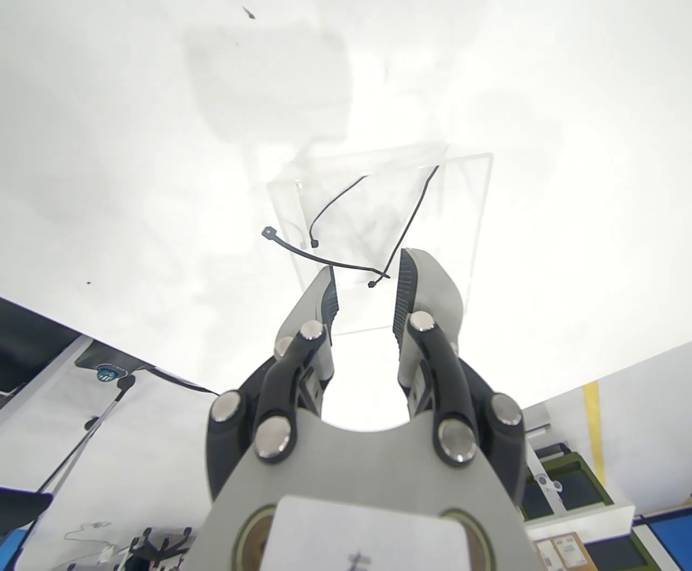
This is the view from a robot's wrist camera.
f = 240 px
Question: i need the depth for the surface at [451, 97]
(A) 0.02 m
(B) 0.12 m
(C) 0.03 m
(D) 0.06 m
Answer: (B)

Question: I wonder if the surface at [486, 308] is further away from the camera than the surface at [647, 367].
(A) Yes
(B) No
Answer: (B)

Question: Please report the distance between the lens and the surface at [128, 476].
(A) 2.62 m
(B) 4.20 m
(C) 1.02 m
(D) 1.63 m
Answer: (D)

